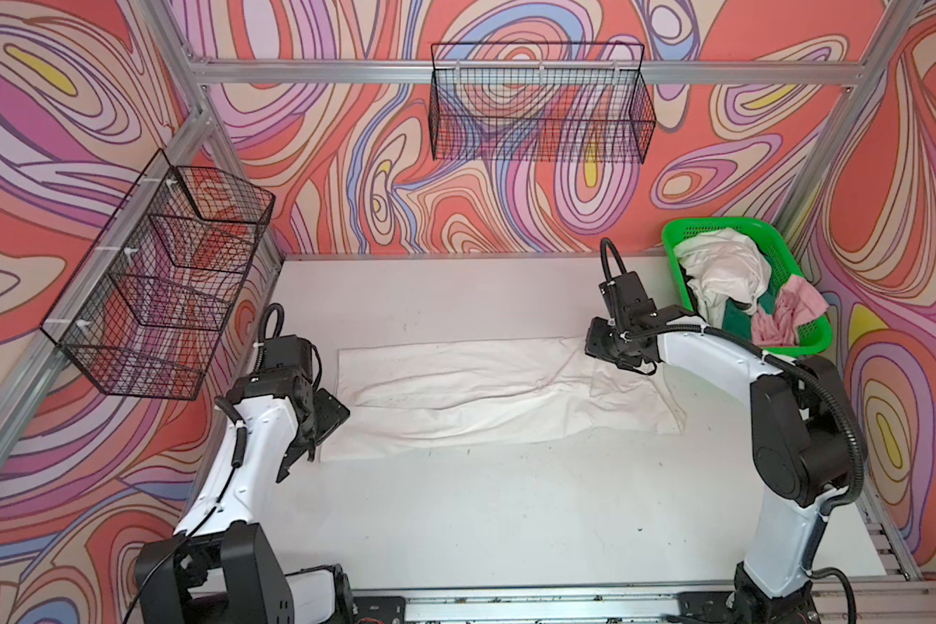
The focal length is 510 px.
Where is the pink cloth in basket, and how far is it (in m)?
(797, 302), 1.038 m
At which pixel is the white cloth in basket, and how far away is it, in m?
(718, 266), 1.064 m
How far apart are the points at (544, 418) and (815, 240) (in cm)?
71.0
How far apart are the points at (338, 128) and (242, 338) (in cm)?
50.0
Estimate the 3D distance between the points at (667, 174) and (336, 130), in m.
0.705
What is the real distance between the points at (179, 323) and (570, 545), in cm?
69.5
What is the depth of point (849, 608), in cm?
71.3
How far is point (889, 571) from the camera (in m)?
0.812
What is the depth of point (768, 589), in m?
0.635
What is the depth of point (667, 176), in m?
1.133
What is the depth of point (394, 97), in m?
0.989
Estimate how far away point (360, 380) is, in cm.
100.3
